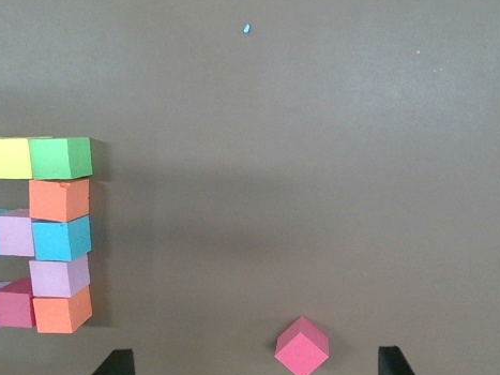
How wide must the gripper open to fit around the pink cube @ <302, 349>?
A. 0.159 m B. 0.073 m
B. 0.073 m
